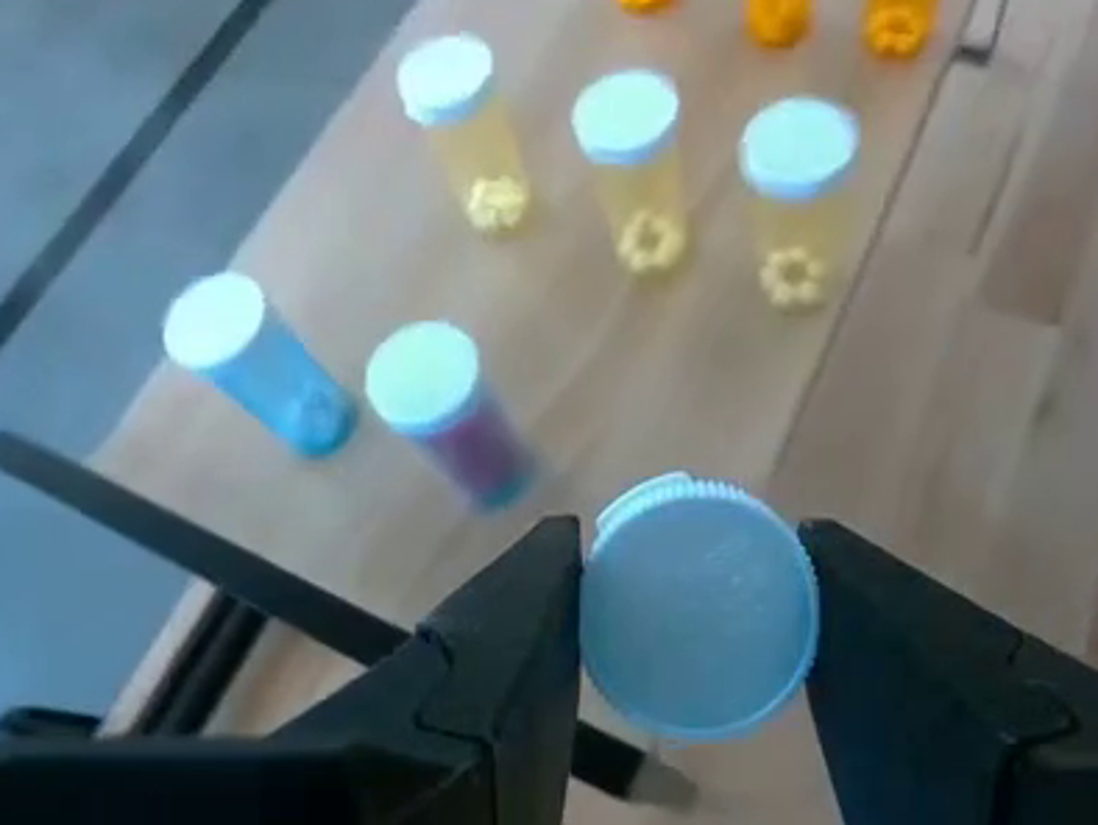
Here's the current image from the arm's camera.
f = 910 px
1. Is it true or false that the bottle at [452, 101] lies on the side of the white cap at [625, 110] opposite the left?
false
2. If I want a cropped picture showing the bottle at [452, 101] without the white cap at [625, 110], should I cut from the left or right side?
right
